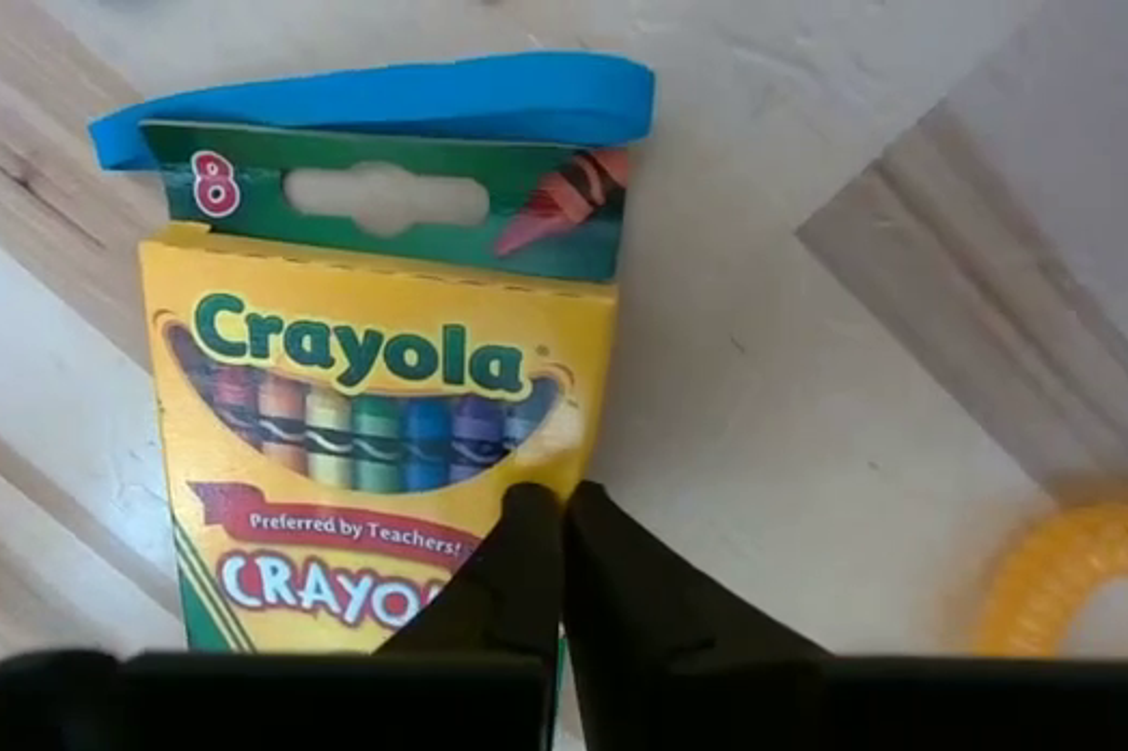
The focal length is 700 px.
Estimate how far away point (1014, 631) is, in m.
0.10
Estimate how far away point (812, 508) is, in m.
0.10
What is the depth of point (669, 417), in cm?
9.5
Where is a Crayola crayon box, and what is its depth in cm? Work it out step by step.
Pixel: (382, 365)
Edge pixels: (155, 383), (598, 411)
Size in the image = √((598 - 155)² + (411 - 383)²) = 444 px
Real size ≈ 6.1 cm
Depth = focal length × real size / size in the image = 700 × 6.1 / 444 = 9.6 cm
